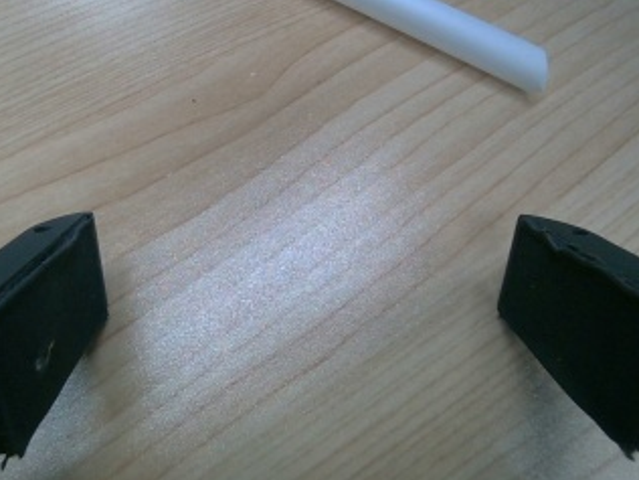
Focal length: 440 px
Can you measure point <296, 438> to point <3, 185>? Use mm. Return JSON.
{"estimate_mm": 94}
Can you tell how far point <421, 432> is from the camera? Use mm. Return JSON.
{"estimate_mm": 92}
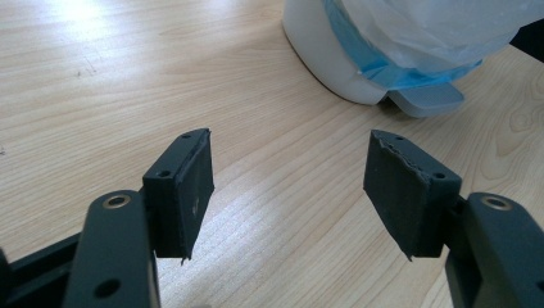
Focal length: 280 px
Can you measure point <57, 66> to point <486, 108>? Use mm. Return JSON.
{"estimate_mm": 421}
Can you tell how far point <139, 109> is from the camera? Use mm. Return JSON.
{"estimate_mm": 206}
